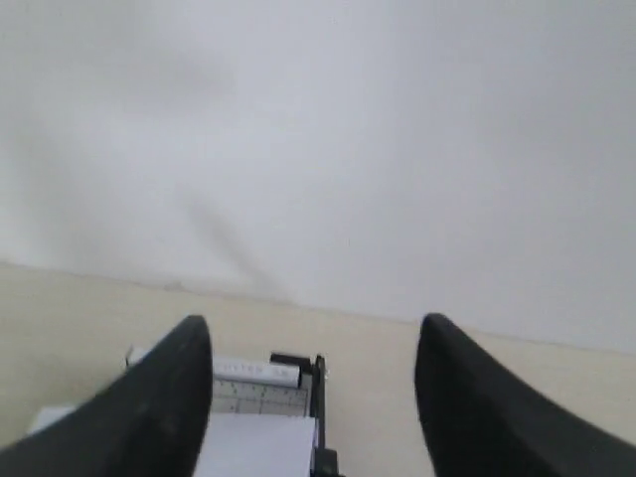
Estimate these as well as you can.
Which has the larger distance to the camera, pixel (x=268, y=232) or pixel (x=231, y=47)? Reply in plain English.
Farther: pixel (x=268, y=232)
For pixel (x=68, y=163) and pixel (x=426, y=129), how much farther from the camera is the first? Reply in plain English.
I'd say 76 mm.
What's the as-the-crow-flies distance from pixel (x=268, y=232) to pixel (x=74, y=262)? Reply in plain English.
Roughly 267 mm in a straight line.
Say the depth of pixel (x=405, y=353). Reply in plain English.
Around 558 mm.
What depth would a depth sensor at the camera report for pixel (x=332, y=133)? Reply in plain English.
About 501 mm from the camera.
